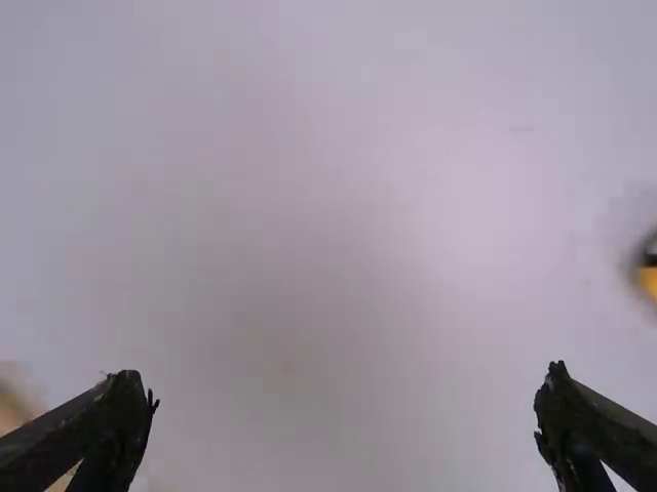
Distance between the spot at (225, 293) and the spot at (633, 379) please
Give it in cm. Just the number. 22.3
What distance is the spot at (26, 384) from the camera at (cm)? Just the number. 23.6
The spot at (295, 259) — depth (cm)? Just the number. 21.9
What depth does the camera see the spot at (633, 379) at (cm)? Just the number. 20.9
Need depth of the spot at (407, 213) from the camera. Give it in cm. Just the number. 21.2
